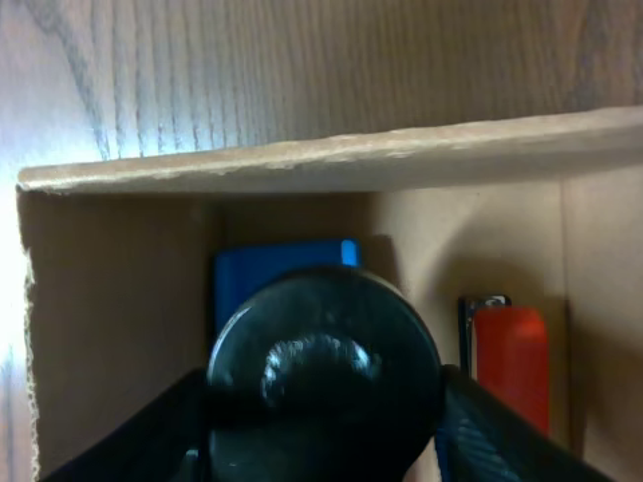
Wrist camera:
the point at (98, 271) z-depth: 10.6 centimeters
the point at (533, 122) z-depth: 6.6 centimeters
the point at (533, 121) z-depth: 6.6 centimeters
